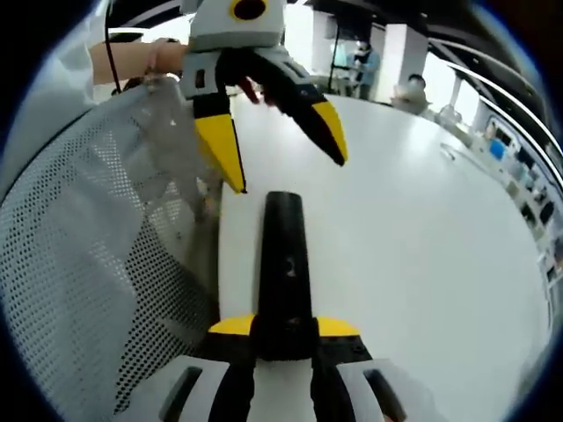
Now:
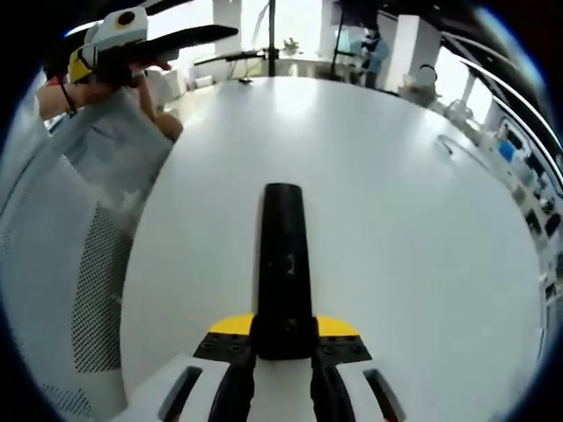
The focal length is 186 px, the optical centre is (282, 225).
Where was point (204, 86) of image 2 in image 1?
hidden
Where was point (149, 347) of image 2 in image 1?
hidden
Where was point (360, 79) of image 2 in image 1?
[354, 92]
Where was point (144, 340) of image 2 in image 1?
hidden
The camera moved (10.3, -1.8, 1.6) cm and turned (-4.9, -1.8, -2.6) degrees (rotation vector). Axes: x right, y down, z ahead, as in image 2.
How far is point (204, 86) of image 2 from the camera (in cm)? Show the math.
Match in image 1: hidden, so can't triangulate
Depth ≈ 251.0 cm
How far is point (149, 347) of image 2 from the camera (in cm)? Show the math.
Match in image 1: hidden, so can't triangulate
Depth ≈ 9.7 cm
